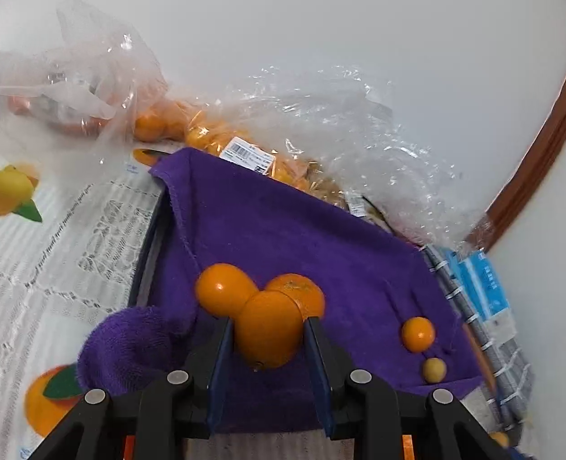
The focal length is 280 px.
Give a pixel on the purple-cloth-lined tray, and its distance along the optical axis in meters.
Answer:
(295, 229), 0.283 meters

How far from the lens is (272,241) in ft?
0.824

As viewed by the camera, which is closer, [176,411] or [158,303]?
[176,411]

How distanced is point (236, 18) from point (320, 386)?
411mm

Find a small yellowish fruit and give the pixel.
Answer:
(434,368)

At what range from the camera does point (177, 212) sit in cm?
17.1

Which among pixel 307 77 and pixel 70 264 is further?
pixel 307 77

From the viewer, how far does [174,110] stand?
0.308 meters

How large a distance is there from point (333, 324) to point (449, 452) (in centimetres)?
16.6

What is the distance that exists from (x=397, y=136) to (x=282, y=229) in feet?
1.004

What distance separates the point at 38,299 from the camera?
0.103 metres

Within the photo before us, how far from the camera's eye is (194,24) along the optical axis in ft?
0.945

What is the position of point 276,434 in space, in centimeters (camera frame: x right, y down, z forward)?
(-0.2, 11.2, 12.3)

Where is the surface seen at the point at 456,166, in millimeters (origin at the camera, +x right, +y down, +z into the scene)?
(376, -143, 505)

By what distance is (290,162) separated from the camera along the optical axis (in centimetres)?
33.7

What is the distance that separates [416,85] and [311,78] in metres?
0.192

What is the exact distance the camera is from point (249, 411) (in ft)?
0.326

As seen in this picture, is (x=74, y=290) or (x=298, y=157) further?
(x=298, y=157)

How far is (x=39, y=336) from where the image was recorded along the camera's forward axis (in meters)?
0.090
